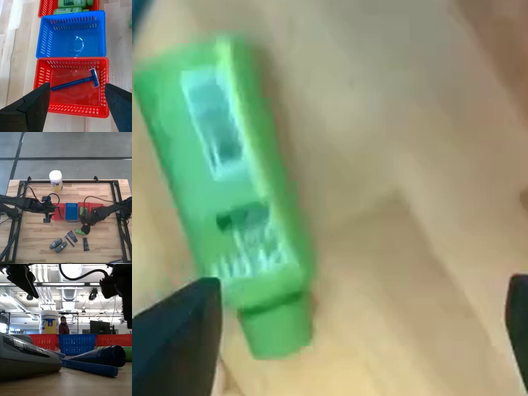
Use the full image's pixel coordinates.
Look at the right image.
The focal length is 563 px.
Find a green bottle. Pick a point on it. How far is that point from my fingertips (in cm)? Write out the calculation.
Where the fingertips would meet: pixel (378, 310), depth ≈ 10.9 cm
Green bottle: pixel (227, 188), depth ≈ 16.5 cm
Forward = object depth − fingertip depth = 16.5 − 10.9 = 5.6 cm
Right of the fingertips ≈ -3.9 cm
Down from the fingertips ≈ -2.6 cm
Distance = √(forward² + right² + down²) = √(5.6² + (-3.9)² + (-2.6)²) = 7.3 cm
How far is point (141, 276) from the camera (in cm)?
20.8
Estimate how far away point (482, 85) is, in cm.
17.0
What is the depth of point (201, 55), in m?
0.162
